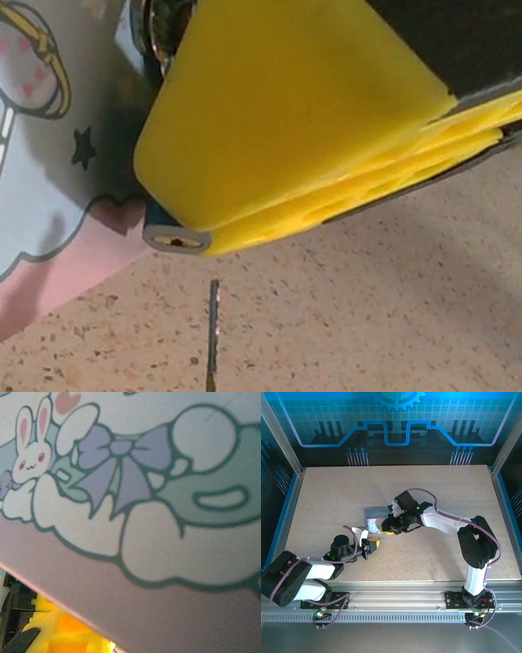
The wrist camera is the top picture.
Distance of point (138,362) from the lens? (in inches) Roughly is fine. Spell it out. Eight inches.
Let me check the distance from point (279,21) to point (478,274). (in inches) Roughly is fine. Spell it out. Fourteen inches.
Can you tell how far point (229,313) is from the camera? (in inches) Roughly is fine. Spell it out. Ten inches.
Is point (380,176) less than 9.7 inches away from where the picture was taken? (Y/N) Y.
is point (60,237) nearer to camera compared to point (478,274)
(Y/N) Y.
